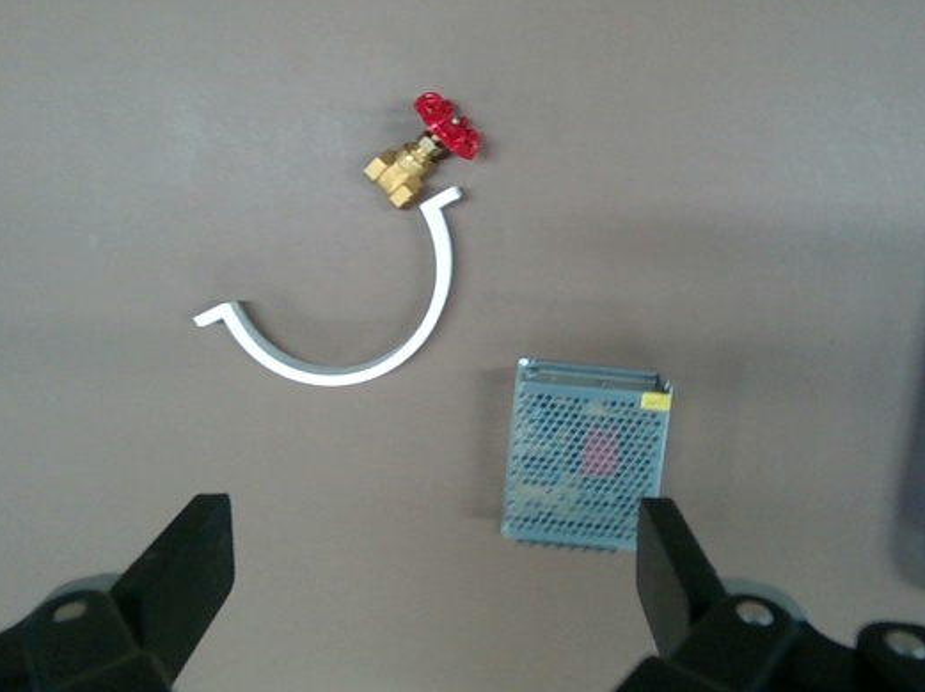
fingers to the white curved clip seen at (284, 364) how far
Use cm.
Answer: 32.7
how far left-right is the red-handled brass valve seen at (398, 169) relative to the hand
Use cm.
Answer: 4.2 left
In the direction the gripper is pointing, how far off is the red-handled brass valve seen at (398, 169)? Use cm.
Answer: 29.5
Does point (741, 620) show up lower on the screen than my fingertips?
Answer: yes
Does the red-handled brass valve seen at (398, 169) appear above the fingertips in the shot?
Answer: yes
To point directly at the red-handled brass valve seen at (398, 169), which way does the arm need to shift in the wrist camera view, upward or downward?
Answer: up
